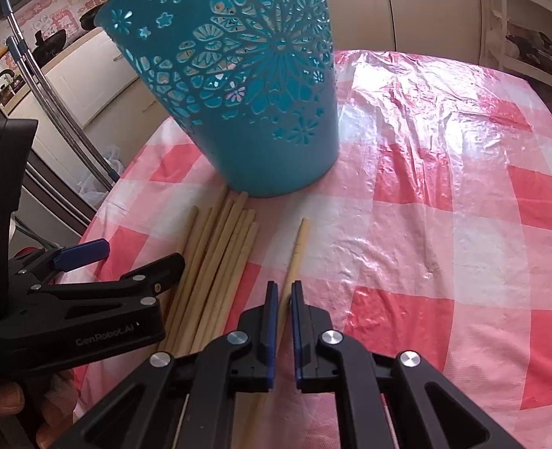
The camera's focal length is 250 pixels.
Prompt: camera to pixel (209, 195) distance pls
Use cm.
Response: 19.6 centimeters

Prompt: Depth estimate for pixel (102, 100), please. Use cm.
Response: 80.2 centimeters

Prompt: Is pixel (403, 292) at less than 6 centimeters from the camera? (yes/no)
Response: no

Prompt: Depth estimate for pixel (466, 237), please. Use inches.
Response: 4.4 inches

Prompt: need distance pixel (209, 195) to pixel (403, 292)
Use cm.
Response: 15.7 centimeters

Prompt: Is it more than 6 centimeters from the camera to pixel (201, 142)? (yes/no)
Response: yes

